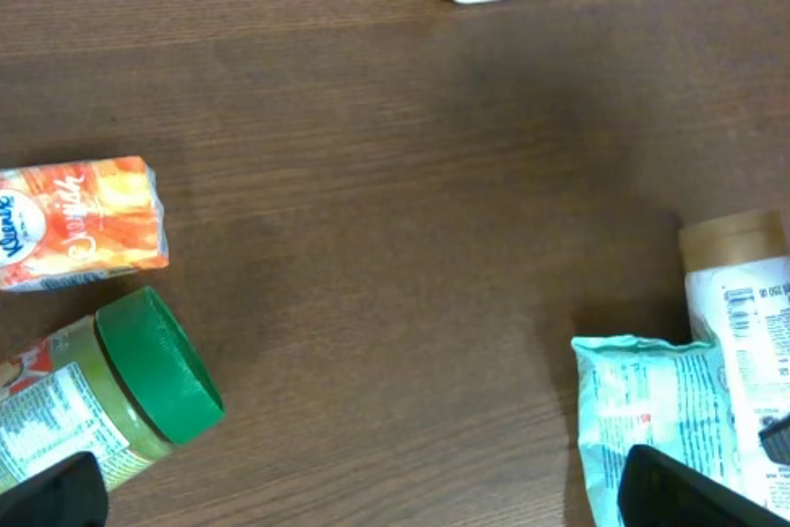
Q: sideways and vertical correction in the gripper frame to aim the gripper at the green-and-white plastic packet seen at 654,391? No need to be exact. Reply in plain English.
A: To center the green-and-white plastic packet seen at 654,391 on the tool axis, the gripper moves 0.15 meters to the right and 0.09 meters down.
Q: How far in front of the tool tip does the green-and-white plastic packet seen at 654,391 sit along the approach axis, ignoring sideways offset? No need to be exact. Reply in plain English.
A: Still 0.14 meters.
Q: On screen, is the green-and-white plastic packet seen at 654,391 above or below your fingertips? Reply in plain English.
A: In the photo, the green-and-white plastic packet seen at 654,391 is above the fingertips.
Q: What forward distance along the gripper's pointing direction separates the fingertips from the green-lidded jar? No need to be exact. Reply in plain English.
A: The green-lidded jar: 0.08 meters.
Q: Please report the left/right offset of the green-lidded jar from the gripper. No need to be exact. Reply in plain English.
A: 0.09 meters to the left to line up with the green-lidded jar.
